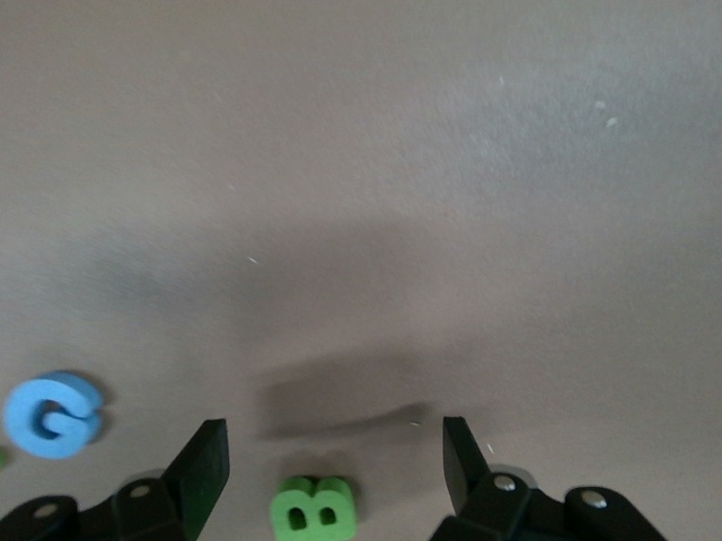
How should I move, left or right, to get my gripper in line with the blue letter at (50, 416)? Left
